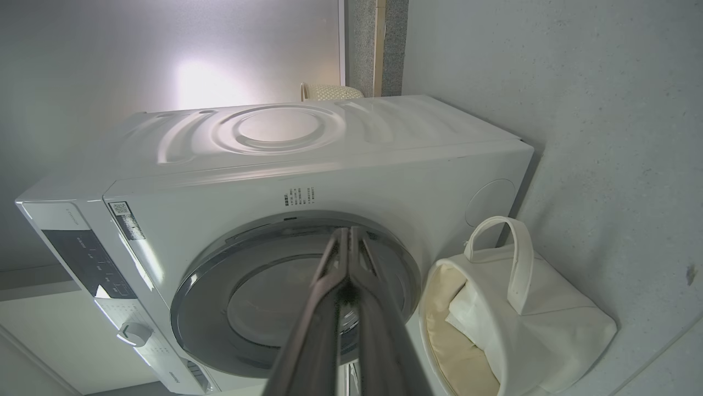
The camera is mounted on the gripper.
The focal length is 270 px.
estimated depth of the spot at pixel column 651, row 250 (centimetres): 34.1
